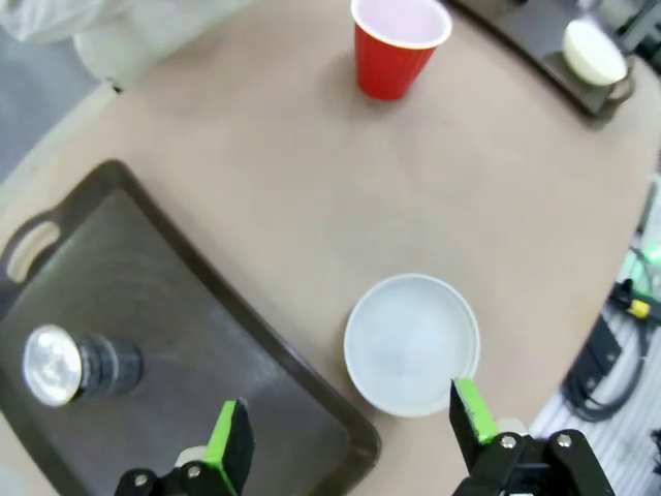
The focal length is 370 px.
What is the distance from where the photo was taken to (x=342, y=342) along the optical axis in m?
0.312

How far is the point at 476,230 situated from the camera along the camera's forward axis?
0.342 m

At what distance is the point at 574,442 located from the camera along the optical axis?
0.079 metres

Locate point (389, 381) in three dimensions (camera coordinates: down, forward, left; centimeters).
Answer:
(10.3, 29.4, -5.5)

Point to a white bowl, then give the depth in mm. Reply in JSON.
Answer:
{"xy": [412, 344], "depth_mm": 307}

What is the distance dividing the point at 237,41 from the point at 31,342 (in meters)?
0.353

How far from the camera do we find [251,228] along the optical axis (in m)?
0.329

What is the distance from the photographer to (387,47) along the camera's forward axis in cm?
25.5

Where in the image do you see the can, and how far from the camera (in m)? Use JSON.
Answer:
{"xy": [72, 364], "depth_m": 0.188}

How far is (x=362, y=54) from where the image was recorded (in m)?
0.291

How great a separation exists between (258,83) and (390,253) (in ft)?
0.709

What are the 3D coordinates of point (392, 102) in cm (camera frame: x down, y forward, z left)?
(-15.8, 36.1, -7.3)

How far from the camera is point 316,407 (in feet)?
0.991

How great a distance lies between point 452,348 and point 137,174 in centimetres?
33.3

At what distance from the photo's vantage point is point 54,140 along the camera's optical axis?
1090mm

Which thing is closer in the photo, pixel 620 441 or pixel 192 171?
pixel 192 171

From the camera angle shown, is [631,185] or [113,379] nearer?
[113,379]

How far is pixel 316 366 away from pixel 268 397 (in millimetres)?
49
